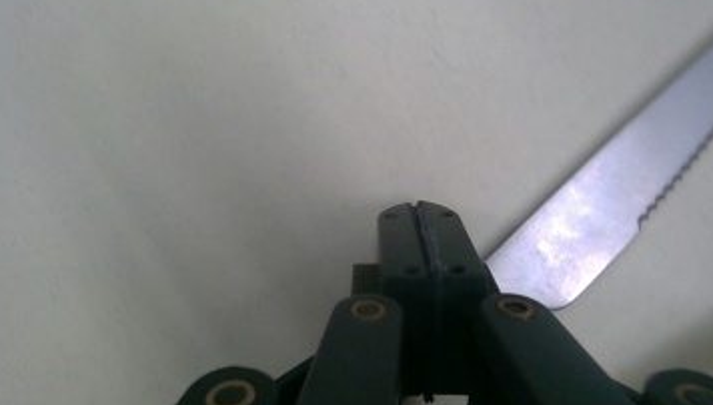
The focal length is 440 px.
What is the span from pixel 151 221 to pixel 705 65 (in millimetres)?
150

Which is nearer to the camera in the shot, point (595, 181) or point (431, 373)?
point (431, 373)

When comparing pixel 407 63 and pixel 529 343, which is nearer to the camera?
pixel 529 343

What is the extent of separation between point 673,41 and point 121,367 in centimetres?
16.9

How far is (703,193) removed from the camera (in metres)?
0.10

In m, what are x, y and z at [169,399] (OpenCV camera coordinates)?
(-0.051, 0.054, 0.119)

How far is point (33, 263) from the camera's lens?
0.416 ft

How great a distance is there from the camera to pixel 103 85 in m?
0.13

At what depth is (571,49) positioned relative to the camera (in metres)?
0.11

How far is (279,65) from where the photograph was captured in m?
0.12

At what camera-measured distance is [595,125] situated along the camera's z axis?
10.8 cm

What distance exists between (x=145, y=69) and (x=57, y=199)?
45mm

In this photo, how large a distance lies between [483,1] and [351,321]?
92 millimetres

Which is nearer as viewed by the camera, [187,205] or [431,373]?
[431,373]

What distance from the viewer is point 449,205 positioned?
0.368 ft

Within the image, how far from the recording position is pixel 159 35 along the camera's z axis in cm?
12.7

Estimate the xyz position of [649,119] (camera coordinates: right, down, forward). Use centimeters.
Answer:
(7.3, -2.1, 10.6)

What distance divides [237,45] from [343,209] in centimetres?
5.5

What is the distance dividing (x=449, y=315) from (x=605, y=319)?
54 mm

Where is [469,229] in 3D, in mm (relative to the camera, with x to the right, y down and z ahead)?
(29, 7, 110)

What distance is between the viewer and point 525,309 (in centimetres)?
7.1
